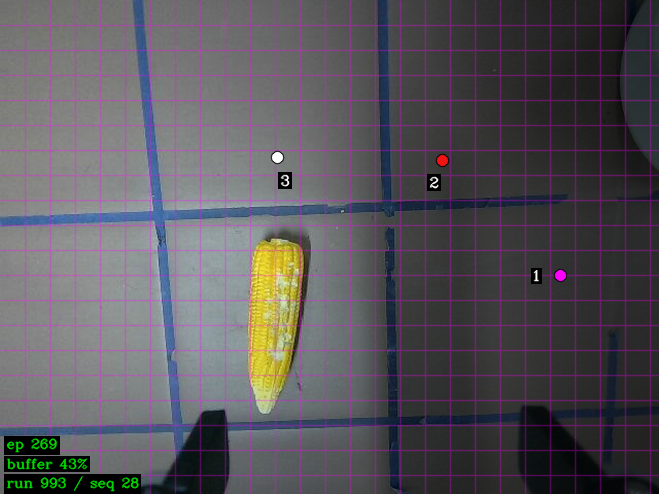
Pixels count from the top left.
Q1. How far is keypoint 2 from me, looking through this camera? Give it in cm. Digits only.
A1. 48.9

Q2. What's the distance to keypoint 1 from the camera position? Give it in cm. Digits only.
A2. 50.7

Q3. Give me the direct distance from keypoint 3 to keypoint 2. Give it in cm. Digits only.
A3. 16.9

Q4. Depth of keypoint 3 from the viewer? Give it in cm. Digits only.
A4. 49.0

